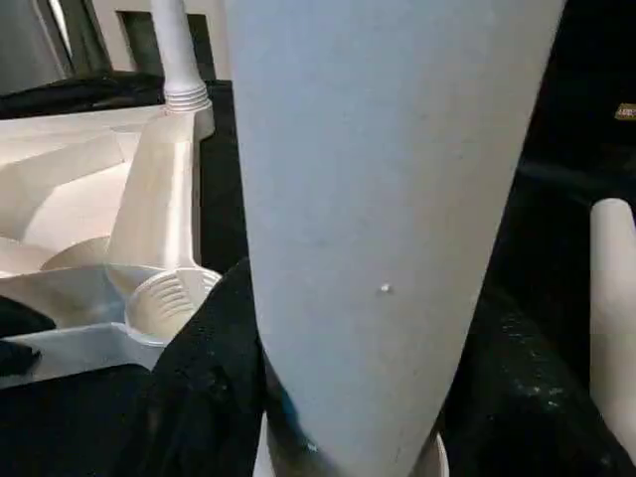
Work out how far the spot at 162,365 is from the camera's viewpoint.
approx. 6.3 centimeters
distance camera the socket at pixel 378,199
approx. 5.0 centimeters
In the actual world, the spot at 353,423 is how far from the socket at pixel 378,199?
approx. 4.2 centimeters
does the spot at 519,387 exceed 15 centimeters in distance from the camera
no
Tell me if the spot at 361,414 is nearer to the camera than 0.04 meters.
no
